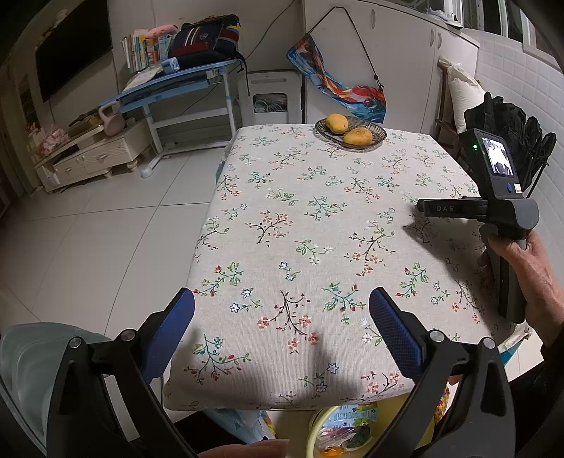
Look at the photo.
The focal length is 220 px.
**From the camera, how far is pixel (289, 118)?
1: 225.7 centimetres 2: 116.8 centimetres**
2

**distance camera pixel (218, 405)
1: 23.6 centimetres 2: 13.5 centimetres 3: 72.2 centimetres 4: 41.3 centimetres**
2

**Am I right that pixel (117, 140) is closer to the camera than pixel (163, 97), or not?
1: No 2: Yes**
1

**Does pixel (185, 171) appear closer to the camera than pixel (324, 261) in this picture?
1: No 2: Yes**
1

